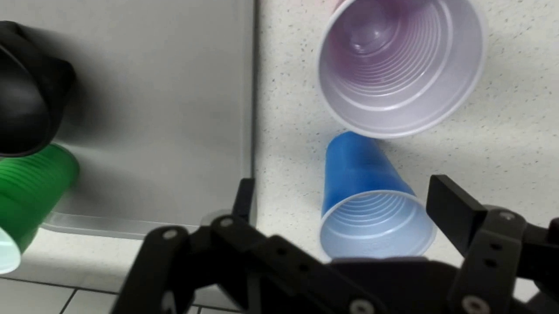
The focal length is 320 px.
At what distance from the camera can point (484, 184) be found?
36.2 centimetres

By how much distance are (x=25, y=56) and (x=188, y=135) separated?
0.488 ft

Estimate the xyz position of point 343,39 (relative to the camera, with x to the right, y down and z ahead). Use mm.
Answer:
(53, -99, 276)

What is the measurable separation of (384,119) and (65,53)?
0.964 ft

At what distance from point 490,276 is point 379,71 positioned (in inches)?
9.20

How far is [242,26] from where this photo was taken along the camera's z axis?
10.83 inches

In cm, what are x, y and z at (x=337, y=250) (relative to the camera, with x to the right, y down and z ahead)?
(4.8, 8.4, 27.8)

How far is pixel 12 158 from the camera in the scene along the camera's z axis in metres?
0.32

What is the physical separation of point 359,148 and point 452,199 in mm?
164

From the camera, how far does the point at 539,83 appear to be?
294mm

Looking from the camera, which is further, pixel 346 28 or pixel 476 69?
pixel 346 28

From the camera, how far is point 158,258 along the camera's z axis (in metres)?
0.09

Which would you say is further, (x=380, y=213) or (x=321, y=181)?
(x=321, y=181)

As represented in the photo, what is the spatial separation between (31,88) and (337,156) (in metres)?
0.30

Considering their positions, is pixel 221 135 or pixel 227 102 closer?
pixel 227 102

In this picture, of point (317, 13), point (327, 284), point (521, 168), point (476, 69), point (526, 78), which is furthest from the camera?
point (521, 168)

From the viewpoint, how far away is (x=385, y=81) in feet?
0.89

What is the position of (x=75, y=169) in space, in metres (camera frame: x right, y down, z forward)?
(-0.239, 0.019, 0.368)

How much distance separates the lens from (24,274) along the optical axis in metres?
0.51

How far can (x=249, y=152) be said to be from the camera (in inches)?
13.24

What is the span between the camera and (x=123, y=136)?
0.35 m

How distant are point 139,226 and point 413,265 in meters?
0.41

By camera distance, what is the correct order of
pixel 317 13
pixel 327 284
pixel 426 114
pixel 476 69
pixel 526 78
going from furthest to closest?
1. pixel 526 78
2. pixel 317 13
3. pixel 426 114
4. pixel 476 69
5. pixel 327 284
